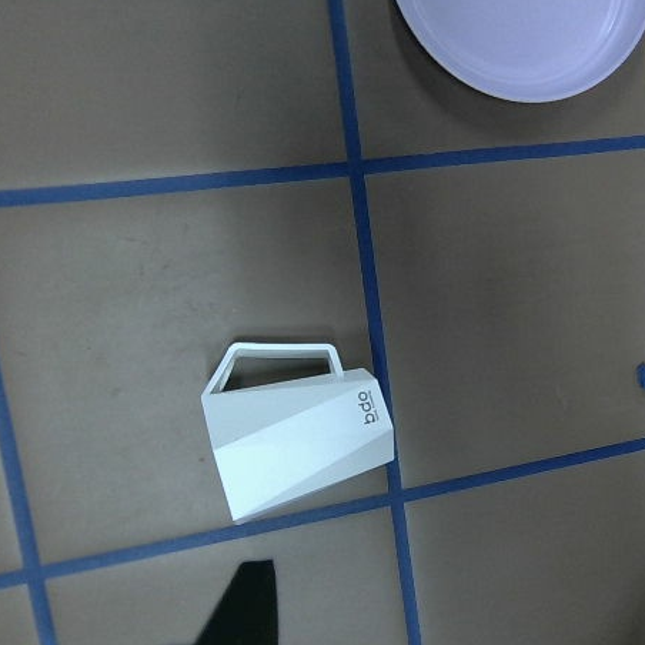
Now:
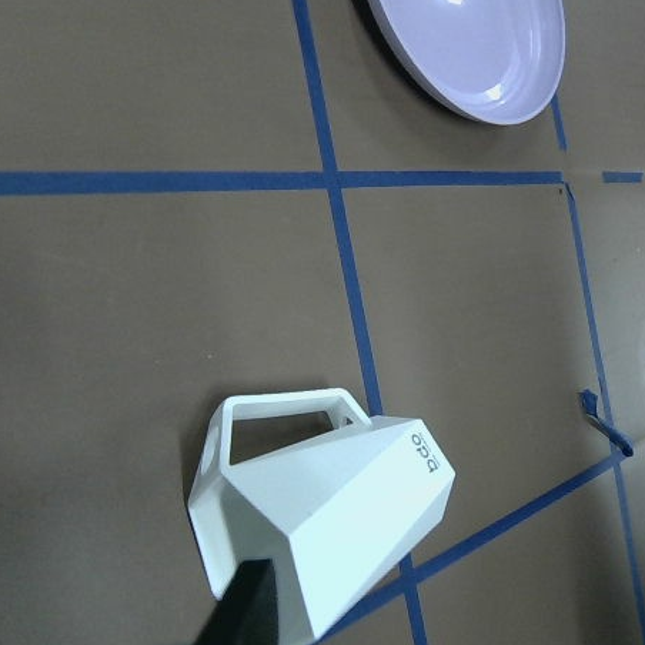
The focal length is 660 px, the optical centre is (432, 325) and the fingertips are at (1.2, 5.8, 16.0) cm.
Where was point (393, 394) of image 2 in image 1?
[399, 351]
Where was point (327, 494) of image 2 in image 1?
[258, 427]
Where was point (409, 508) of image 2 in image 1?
[332, 448]
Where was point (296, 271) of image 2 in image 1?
[313, 247]
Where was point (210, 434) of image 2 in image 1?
[219, 366]
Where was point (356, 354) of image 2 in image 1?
[364, 315]
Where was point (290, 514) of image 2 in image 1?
[225, 436]
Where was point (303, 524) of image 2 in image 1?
[229, 444]
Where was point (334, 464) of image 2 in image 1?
[279, 405]
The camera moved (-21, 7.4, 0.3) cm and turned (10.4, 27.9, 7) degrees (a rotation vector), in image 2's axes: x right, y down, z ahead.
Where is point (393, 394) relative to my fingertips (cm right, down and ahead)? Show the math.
Match in image 1: (399, 351)
Lens distortion: small
Without the rotation = (399, 351) rotated by (-10.4, -27.9, -7) degrees = (46, 517)
Disparity in x = 46 − 393 = -347 px
Pixels from centre = 46 − 432 = -386 px
Depth = (focal length × move right − pixels from centre × move ahead) / disparity = (660 × (-21) − (-386) × 0.3) / (-347) = (-13860 − (-115.8)) / (-347) = -13744.2 / (-347) = 39.6 cm
Right of the camera = (x − centre x) × depth / focal length = (393 − 432) × 39.6 / 660 = -2.3 cm
Down from the camera = (y − centre y) × depth / focal length = (394 − 325) × 39.6 / 660 = 4.1 cm
From the fingertips = (right, down, depth) − fingertips = (-2.3, 4.1, 39.6) − (1.2, 5.8, 16.0) = (-3.5, -1.7, 23.6) cm
If I closed now, would that point be between the fingertips? no
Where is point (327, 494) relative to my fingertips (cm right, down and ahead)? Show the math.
Match in image 1: (258, 427)
Lens distortion: small
Without the rotation = (258, 427) rotated by (-10.4, -27.9, -7) degrees = (-172, 666)
Disparity in x = -172 − 327 = -499 px
Pixels from centre = -172 − 432 = -604 px
Depth = (focal length × move right − pixels from centre × move ahead) / disparity = (660 × (-21) − (-604) × 0.3) / (-499) = (-13860 − (-181.2)) / (-499) = -13678.8 / (-499) = 27.4 cm
Right of the camera = (x − centre x) × depth / focal length = (327 − 432) × 27.4 / 660 = -4.4 cm
Down from the camera = (y − centre y) × depth / focal length = (494 − 325) × 27.4 / 660 = 7.0 cm
From the fingertips = (right, down, depth) − fingertips = (-4.4, 7.0, 27.4) − (1.2, 5.8, 16.0) = (-5.6, 1.2, 11.4) cm
If I closed now, would that point be between the fingertips? no
